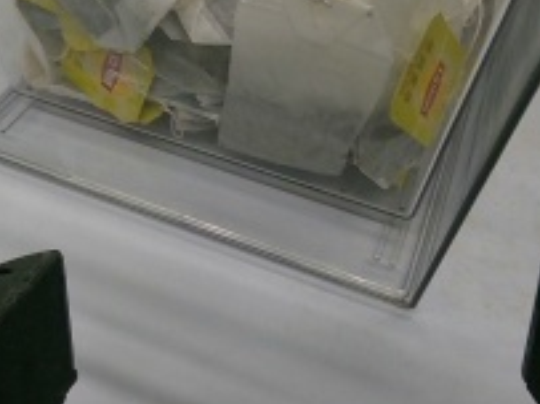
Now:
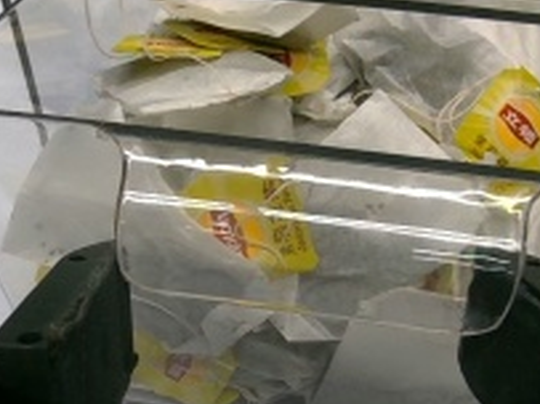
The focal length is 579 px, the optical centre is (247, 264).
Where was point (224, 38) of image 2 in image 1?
out of view
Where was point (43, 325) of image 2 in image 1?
on the gripper
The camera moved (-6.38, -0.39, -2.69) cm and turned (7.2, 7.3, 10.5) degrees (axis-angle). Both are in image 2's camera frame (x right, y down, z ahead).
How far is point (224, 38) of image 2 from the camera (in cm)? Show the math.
In image 1: out of view, so can't triangulate
Depth by eye ≈ 15.4 cm
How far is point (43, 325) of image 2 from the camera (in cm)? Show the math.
In image 1: it moves with the camera, so can't triangulate
Depth by eye ≈ 7.3 cm
